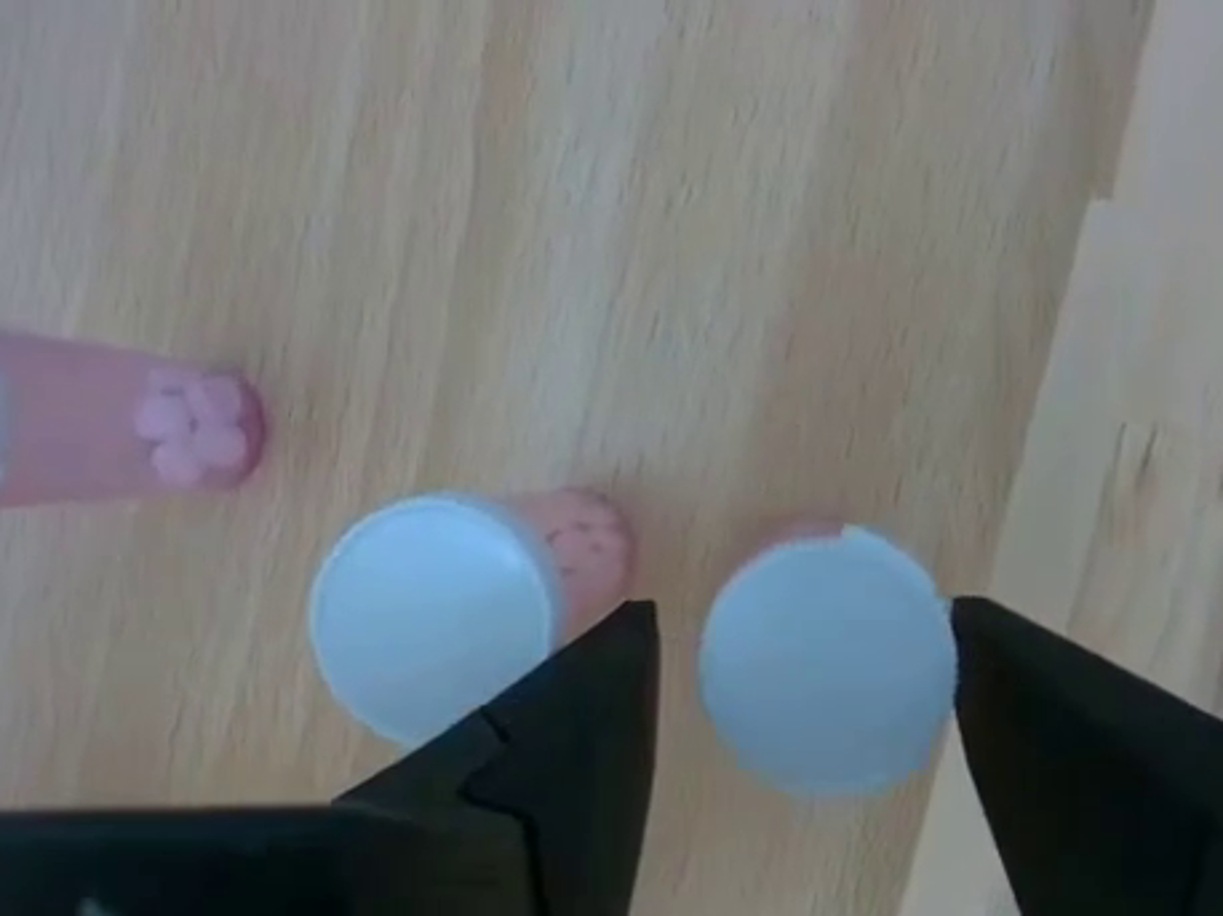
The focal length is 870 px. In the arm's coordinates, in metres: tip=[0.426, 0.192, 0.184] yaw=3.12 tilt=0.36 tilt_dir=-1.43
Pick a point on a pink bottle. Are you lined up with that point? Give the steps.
Pink bottle: pixel (829, 666)
Where the gripper would land: (804, 640)
Error right in the picture: about 0.002 m
Error up in the picture: about 0.002 m
Picture right, in the arm's axes = (cos(yaw), sin(yaw)) = (cos(3.12), sin(3.12)) = (-1.000, 0.022)
Picture up, in the arm's axes = (-sin(yaw), cos(yaw)) = (-0.022, -1.000)
Move = error right * picture right + error up * picture up = 0.002 * (-1.000, 0.022) + 0.002 * (-0.022, -1.000) = (-0.002, -0.002) m
Goal = tip + move = (0.426, 0.192) + (-0.002, -0.002) = (0.424, 0.190) m
Distance to move = sqrt((-0.002)^2 + (-0.002)^2) = 0.003 m
Lined up (within 0.02 m)? 0.003 < 0.02, so yes
